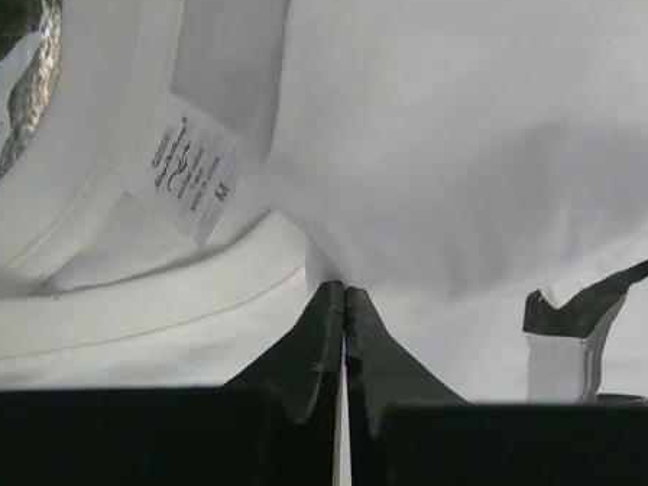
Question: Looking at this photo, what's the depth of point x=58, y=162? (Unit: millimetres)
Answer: It's roughly 158 millimetres from the lens.

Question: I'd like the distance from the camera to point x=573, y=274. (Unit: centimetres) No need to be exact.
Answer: Roughly 20 centimetres from the viewpoint.

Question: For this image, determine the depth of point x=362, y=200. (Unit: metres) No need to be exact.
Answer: I'd say 0.18 metres.

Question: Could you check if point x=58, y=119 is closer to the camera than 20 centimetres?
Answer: yes

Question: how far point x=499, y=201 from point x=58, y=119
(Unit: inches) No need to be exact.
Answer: I get 5 inches.

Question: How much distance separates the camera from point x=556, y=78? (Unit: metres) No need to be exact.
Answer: Roughly 0.18 metres.

